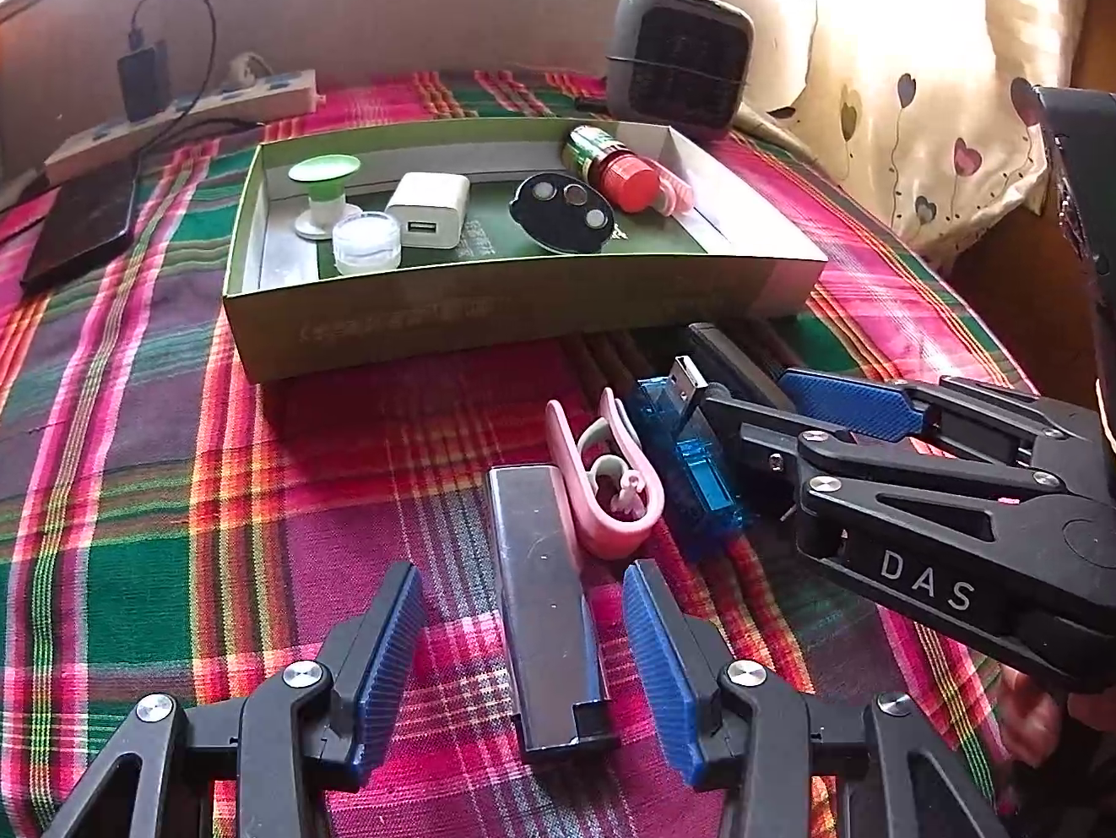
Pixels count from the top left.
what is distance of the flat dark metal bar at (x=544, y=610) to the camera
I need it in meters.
The camera is 0.118 m from the flat dark metal bar at (x=544, y=610).
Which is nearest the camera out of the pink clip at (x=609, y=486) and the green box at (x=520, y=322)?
The pink clip is closer to the camera.
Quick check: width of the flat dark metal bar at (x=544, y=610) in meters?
Somewhere near 0.021 m.
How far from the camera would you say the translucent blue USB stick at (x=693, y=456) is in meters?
Its depth is about 0.138 m.
